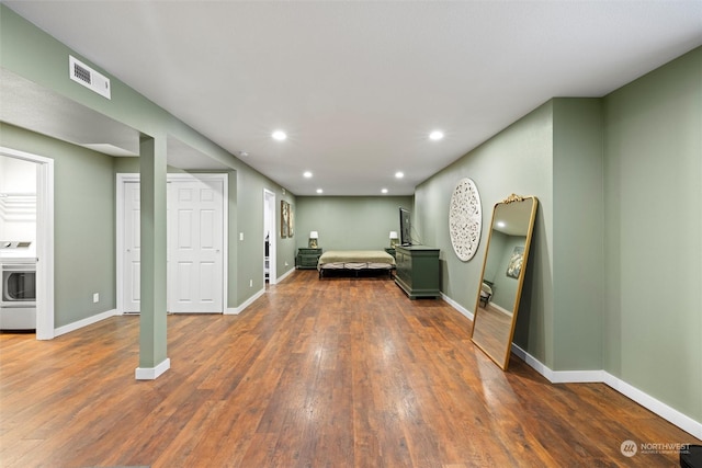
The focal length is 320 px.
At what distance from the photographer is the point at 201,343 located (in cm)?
360

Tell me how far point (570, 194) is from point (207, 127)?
3570 mm

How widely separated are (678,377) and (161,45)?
386 centimetres

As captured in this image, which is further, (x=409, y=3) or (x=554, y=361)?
(x=554, y=361)

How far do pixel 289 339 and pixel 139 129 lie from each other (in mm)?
2569

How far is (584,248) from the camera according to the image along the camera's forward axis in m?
2.69

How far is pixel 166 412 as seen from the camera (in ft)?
7.31

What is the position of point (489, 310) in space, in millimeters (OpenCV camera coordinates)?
(1506, 834, 3455)

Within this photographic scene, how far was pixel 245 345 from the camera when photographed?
139 inches

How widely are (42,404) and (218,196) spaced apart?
3100mm

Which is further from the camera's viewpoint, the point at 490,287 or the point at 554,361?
the point at 490,287

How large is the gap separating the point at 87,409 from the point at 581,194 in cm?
417

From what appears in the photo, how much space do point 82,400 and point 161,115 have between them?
7.87 feet

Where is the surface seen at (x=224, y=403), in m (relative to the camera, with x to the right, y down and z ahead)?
(-0.93, 1.24, 2.33)

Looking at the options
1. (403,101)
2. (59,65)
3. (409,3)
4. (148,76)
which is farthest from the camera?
(403,101)

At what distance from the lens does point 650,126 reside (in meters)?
2.25

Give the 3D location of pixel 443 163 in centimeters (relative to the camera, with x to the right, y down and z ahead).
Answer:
(156, -118, 534)

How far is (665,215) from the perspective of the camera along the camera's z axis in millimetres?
2156

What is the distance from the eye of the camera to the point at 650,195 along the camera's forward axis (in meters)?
2.25

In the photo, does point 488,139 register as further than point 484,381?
Yes

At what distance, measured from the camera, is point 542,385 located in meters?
2.63

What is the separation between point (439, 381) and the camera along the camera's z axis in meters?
2.66

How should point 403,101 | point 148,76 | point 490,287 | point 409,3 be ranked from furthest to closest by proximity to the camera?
point 490,287, point 403,101, point 148,76, point 409,3
